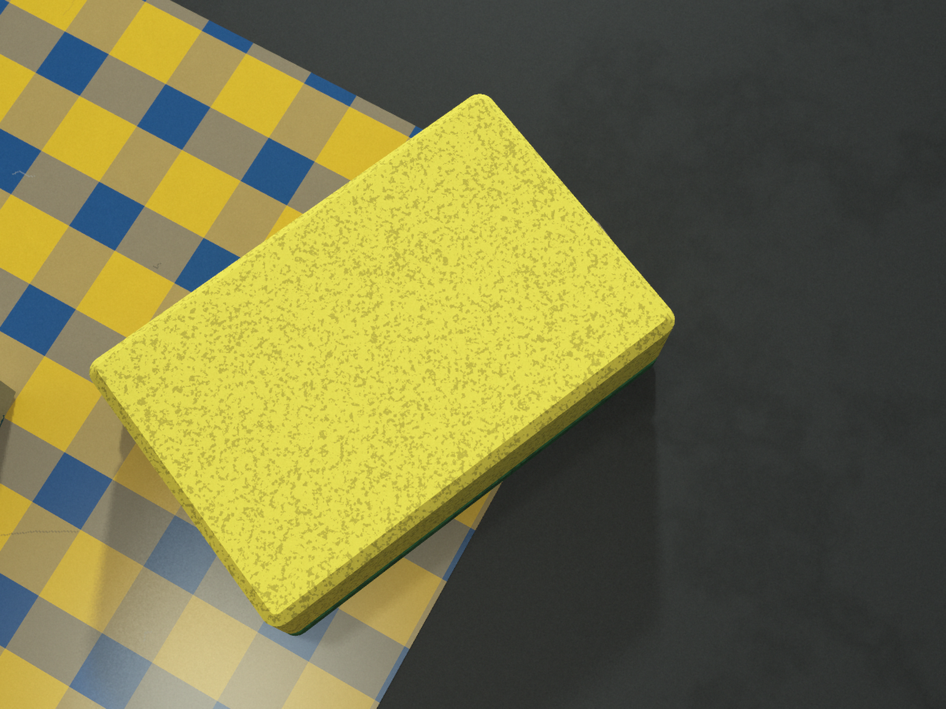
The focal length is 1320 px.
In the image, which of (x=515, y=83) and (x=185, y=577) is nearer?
(x=185, y=577)

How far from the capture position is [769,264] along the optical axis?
11.42 inches

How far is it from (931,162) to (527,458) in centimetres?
11.5

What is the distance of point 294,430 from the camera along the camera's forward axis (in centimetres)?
24.8

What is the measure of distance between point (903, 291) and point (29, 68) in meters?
0.203

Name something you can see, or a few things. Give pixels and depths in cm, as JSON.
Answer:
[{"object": "sponge", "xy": [383, 362], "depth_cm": 25.2}]

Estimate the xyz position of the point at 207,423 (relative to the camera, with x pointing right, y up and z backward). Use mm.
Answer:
(-50, -13, -249)

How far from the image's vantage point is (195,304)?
0.837 ft

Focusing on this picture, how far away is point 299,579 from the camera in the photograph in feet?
0.790

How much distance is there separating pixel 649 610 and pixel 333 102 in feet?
0.434

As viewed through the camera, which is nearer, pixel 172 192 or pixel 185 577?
pixel 185 577

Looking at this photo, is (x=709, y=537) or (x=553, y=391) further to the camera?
(x=709, y=537)

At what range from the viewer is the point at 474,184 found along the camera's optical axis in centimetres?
26.2

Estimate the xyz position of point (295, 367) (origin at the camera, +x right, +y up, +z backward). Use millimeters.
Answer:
(-34, -2, -252)

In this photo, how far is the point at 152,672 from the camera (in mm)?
266

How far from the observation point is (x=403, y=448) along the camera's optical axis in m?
0.248

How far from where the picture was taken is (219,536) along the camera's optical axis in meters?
0.243

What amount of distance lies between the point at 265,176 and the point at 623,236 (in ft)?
0.265
